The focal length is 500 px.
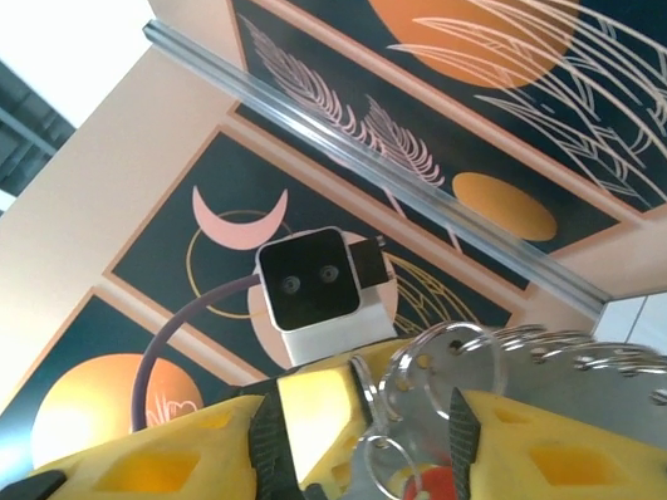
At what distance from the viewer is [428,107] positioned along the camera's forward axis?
64.4 cm

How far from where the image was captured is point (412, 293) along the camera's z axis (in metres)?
0.848

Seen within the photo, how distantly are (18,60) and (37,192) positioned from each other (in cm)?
180.3

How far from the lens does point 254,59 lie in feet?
2.694

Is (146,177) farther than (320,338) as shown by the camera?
Yes

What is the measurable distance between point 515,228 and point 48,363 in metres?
0.784

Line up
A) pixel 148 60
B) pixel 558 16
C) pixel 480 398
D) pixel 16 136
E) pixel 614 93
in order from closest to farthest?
pixel 480 398
pixel 558 16
pixel 614 93
pixel 148 60
pixel 16 136

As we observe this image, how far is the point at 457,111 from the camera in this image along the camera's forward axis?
615 mm

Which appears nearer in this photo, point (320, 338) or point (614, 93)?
point (320, 338)

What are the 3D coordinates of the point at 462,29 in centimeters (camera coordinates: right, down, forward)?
(13.0, -22.2, 48.6)

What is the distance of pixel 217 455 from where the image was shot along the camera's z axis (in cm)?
6.9

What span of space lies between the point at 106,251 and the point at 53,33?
1.424 metres

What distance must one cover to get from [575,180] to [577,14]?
0.818ft

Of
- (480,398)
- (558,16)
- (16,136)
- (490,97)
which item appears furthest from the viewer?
(16,136)

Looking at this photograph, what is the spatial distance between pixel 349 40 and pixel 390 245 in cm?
36.4

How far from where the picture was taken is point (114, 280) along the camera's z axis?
83.5cm

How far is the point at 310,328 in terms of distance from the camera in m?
0.229

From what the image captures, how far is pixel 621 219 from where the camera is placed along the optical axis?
23.95 inches

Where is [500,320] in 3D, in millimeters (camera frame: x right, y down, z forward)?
(286, 121, 841)

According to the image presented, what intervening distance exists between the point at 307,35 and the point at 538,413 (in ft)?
2.201

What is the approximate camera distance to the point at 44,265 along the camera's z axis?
833 mm

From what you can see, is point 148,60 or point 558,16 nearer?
point 558,16

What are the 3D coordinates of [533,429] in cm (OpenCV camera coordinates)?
(3.0, 2.6, 7.3)
